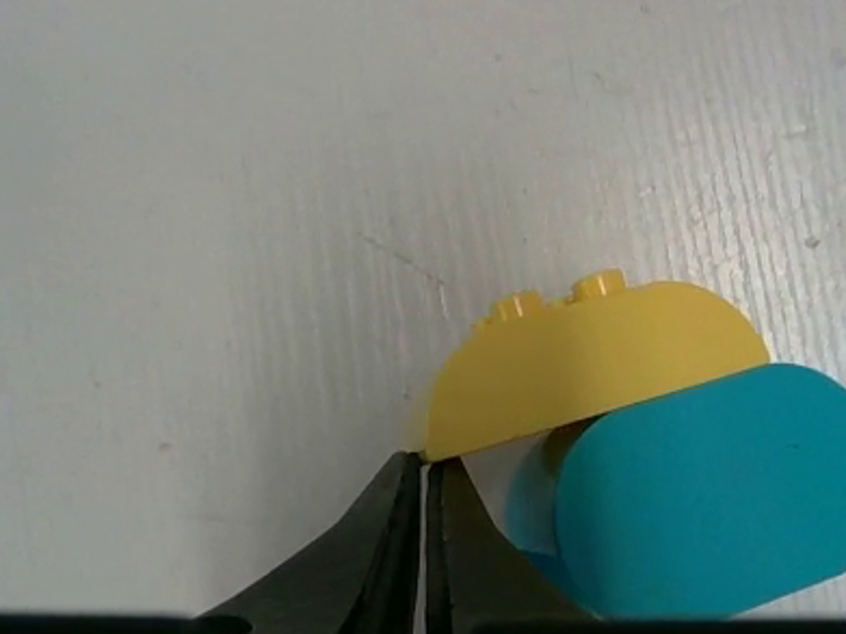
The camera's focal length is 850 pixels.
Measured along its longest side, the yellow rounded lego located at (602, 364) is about 2.1 inches.
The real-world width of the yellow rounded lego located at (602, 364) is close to 0.8 inches.
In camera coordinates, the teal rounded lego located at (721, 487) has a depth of 5.5 inches.
